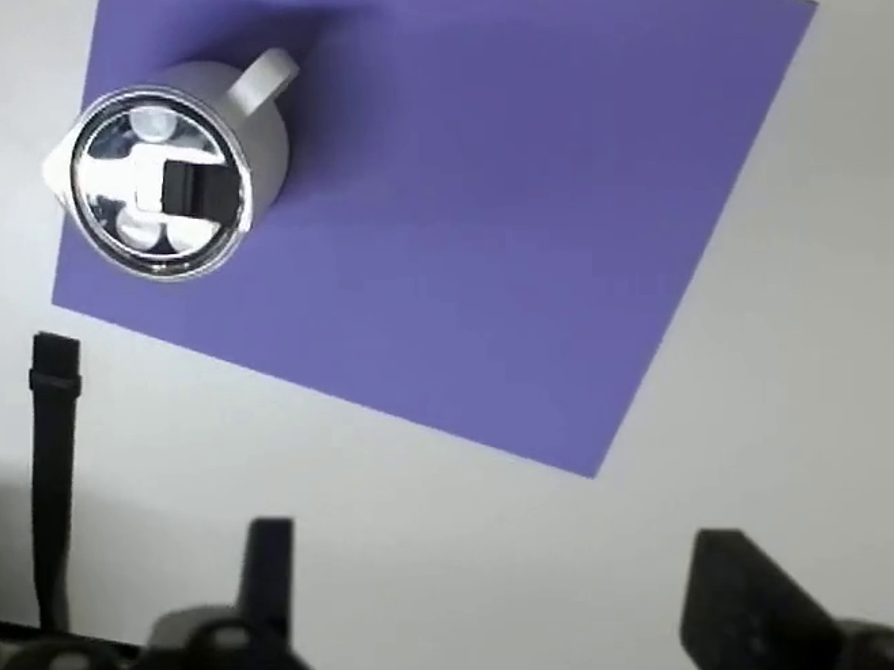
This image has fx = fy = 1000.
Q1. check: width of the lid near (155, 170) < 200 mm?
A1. Yes.

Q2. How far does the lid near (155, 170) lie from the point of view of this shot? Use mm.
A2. 440 mm.

